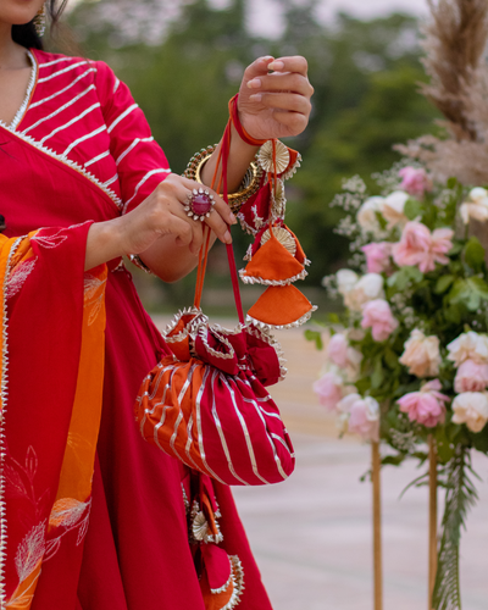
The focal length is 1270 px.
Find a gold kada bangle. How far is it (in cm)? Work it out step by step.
Pixel: (244, 186)
Endpoints: (189, 161), (256, 190)
Apparent span = sqrt((256 - 189)**2 + (190 - 161)**2) = 73 px
Real span ~ 7.0 cm
Distance = focal length * real span / apparent span = 1270 * 7.0 / 73 = 121.8 cm
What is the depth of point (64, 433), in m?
1.13
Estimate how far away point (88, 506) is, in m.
1.14
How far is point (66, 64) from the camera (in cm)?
131.0
